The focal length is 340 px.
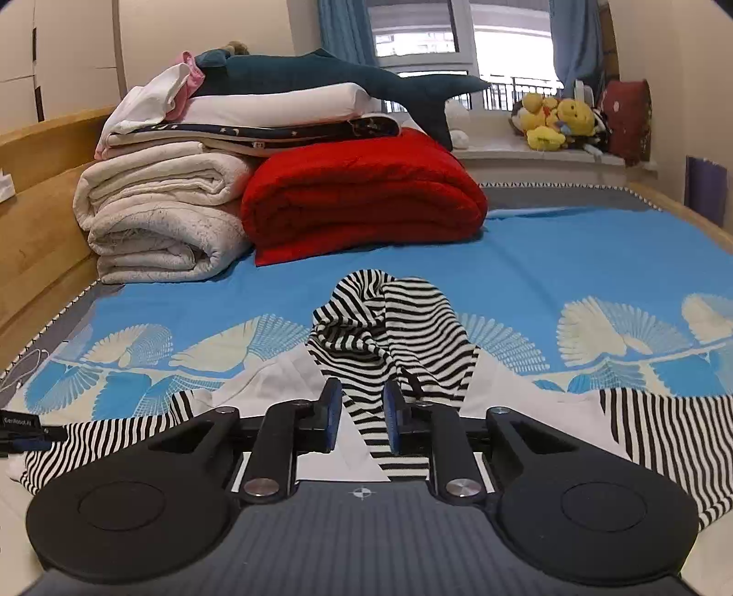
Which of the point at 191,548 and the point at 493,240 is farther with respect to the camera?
the point at 493,240

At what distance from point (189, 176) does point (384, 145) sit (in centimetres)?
50.3

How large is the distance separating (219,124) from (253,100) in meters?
0.11

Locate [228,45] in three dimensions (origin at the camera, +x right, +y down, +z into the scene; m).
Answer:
(-0.459, -0.906, 0.870)

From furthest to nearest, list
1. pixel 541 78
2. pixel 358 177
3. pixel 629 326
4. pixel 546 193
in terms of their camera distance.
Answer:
pixel 541 78 → pixel 546 193 → pixel 358 177 → pixel 629 326

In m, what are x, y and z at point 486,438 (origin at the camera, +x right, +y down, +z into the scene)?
(0.033, 0.035, 0.083)

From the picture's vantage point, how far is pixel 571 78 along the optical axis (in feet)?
4.14

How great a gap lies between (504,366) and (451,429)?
14.53 inches

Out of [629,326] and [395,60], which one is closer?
[629,326]

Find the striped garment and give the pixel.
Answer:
(390, 330)

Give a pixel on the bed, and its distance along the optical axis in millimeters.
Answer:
[550, 256], 665 millimeters

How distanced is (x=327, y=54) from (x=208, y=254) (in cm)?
65.1

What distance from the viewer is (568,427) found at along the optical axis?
0.32 m

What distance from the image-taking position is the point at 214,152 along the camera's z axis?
776 millimetres

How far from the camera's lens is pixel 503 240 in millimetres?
769

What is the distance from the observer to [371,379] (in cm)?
43.7

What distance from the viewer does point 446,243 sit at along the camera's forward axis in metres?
0.79

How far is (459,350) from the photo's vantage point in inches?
17.16

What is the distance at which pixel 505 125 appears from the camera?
5.453ft
